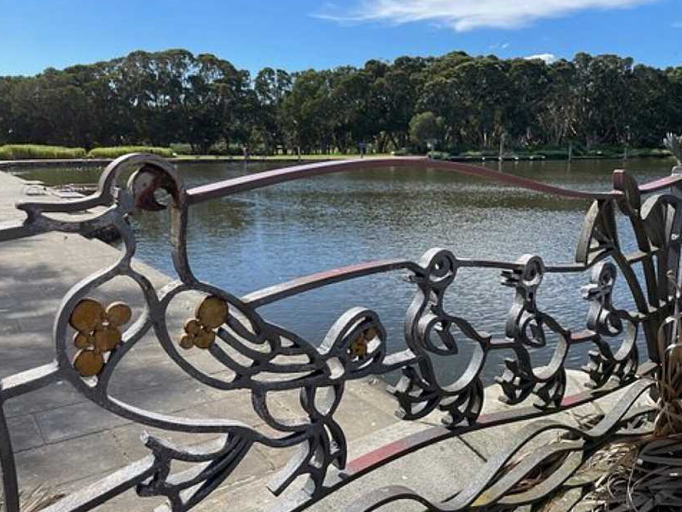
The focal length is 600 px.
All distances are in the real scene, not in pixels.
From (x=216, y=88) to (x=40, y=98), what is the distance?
12.2 metres

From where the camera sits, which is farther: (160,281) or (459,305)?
(459,305)

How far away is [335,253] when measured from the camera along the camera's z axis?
9906 mm

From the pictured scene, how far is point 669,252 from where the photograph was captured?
73.3 inches

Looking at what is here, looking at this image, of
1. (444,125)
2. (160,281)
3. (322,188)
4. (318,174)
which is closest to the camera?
(318,174)

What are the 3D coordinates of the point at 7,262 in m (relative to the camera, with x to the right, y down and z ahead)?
(-3.17, 0.06, 5.67)

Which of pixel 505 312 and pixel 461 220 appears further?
pixel 461 220

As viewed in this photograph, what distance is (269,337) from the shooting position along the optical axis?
1.03 meters

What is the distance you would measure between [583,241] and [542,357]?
139 inches

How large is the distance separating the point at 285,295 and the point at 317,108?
45.5 metres

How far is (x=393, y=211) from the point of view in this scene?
51.2 ft

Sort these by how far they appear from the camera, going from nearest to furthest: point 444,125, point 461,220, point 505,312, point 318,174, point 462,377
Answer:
1. point 318,174
2. point 462,377
3. point 505,312
4. point 461,220
5. point 444,125

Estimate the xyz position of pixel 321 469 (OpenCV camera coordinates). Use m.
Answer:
(-0.04, 0.42, 1.16)

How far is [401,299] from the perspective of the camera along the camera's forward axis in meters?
6.51

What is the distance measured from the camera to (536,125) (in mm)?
47928

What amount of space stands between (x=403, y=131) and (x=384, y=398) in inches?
1767

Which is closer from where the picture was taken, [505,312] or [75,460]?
[75,460]

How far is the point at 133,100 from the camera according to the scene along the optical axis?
144 ft

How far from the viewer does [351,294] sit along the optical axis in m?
6.63

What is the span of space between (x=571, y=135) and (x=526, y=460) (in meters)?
53.8

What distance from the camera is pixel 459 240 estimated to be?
11084 mm

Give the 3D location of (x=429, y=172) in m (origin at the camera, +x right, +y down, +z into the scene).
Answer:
(4.62, -4.36, 31.12)

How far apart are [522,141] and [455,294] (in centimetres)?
4563
